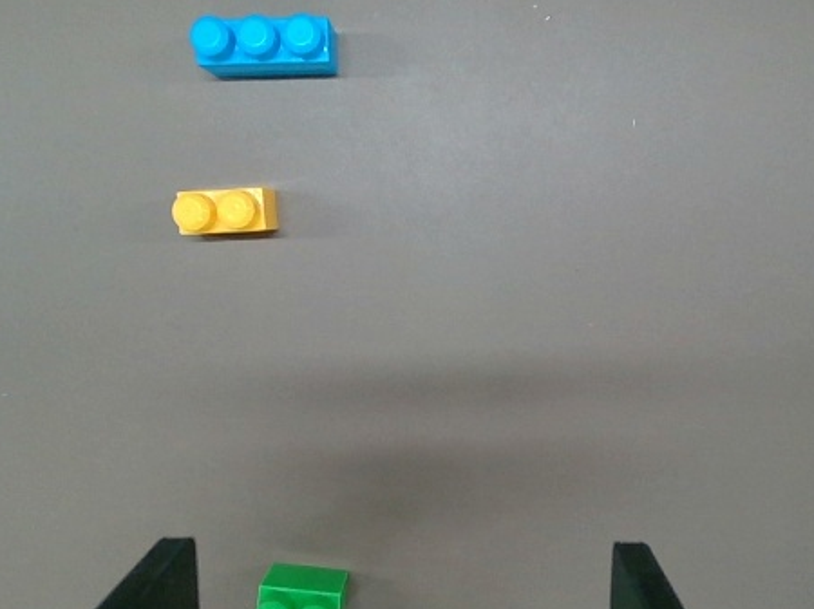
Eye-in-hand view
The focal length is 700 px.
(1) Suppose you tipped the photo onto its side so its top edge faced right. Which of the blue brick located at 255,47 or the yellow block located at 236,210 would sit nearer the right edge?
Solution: The blue brick
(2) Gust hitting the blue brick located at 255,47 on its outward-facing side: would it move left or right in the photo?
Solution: Right
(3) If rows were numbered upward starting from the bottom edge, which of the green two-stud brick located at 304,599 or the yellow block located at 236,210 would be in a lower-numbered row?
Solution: The green two-stud brick
